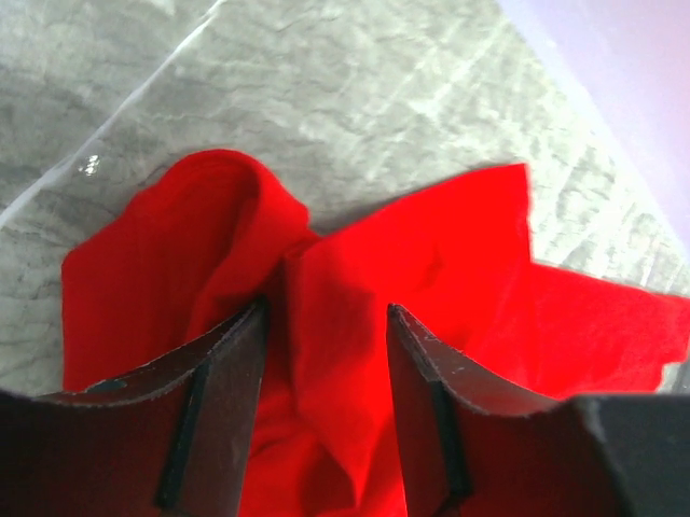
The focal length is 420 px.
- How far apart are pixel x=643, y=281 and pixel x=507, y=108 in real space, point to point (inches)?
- Approximately 11.0in.
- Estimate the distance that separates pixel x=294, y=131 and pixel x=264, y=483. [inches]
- Approximately 5.3in.
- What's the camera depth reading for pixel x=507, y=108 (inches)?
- Approximately 8.4in.
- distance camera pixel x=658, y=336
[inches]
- Approximately 16.5in.
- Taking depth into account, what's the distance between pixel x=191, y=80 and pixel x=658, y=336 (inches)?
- Approximately 19.0in.
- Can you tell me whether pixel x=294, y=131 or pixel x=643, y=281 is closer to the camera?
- Pixel x=294, y=131.
